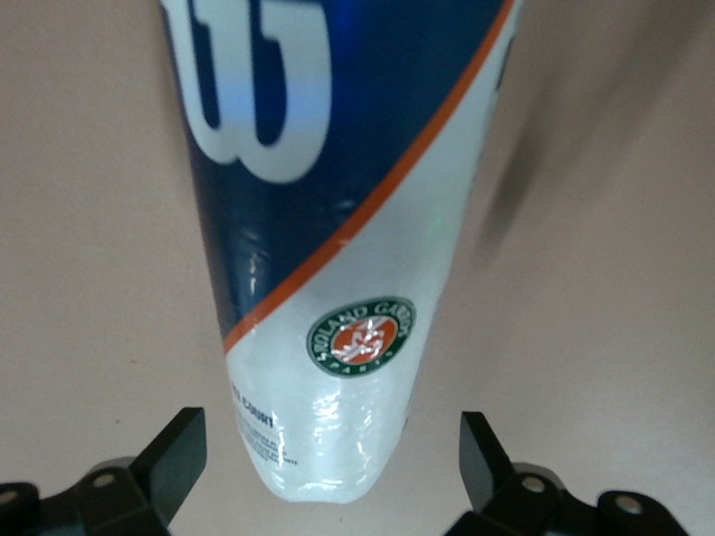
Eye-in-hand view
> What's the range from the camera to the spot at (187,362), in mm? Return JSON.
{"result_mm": 235}
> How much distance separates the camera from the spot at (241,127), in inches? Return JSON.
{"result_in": 3.0}
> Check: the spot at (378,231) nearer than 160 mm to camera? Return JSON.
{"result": true}
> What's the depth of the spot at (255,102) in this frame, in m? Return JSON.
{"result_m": 0.073}
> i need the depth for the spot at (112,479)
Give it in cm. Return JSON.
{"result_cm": 10.5}
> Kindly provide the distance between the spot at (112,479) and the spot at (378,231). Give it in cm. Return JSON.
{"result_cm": 8.9}
